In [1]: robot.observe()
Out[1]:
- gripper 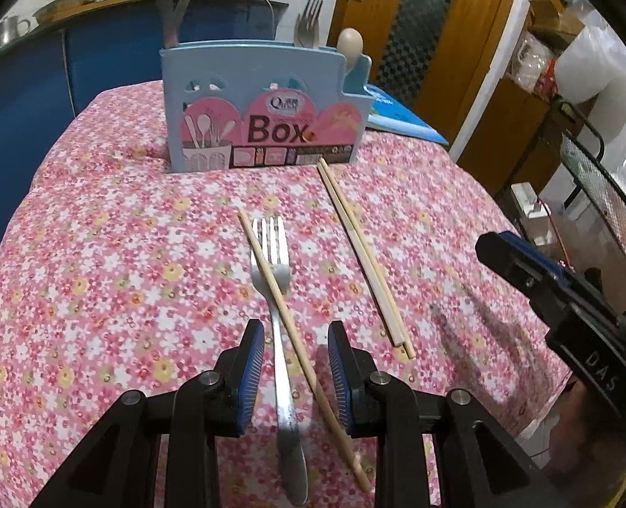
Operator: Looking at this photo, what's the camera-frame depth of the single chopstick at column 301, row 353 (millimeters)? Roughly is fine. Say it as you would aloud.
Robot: one hundred thirty-four millimetres
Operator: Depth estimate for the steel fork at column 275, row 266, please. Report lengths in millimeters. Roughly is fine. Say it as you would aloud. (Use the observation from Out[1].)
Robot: one hundred sixty-five millimetres
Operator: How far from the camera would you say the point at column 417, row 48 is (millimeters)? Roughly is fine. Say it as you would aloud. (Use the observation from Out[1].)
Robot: nine hundred ninety-two millimetres
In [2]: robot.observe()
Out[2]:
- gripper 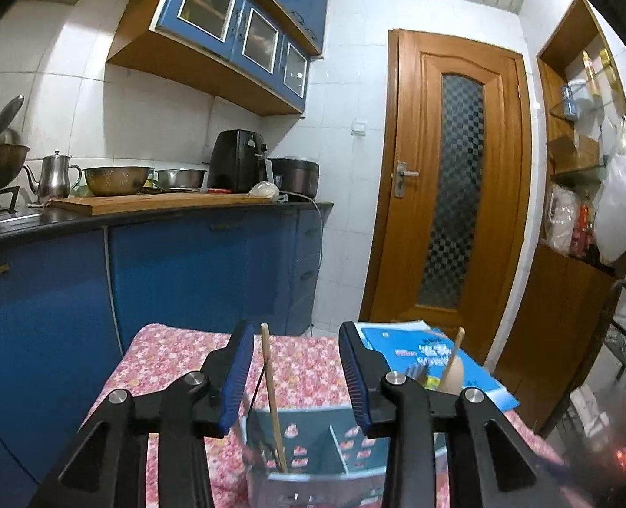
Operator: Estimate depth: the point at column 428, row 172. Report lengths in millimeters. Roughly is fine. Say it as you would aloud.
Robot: one thousand two hundred fourteen millimetres
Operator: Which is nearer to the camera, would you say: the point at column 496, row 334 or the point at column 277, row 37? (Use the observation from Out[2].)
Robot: the point at column 277, row 37
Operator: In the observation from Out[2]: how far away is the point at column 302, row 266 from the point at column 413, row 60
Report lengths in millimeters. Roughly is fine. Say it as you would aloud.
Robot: one thousand two hundred ninety millimetres
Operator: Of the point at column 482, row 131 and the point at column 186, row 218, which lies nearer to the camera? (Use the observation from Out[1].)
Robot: the point at column 186, row 218
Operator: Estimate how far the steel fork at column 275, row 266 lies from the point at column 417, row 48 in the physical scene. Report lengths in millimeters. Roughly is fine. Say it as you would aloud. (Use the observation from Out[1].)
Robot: one thousand four hundred sixty-three millimetres
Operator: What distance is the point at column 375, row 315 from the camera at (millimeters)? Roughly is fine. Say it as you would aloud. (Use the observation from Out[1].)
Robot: one hundred sixty millimetres
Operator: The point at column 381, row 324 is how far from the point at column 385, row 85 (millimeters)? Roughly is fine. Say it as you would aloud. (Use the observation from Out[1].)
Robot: one thousand four hundred forty-nine millimetres
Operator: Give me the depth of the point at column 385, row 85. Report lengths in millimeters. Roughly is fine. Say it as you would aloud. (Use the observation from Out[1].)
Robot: one thousand one hundred ninety-five millimetres
